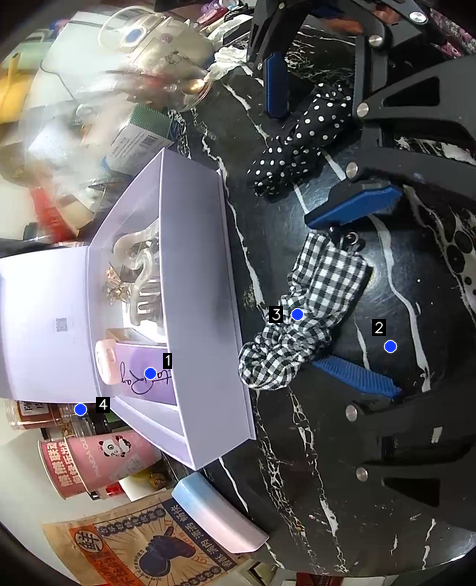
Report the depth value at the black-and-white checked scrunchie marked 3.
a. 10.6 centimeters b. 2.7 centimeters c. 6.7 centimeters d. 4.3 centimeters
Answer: a.
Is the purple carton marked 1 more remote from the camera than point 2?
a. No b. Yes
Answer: b.
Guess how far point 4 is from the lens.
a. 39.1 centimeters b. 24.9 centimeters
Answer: b.
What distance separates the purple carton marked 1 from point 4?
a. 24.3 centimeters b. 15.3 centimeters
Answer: a.
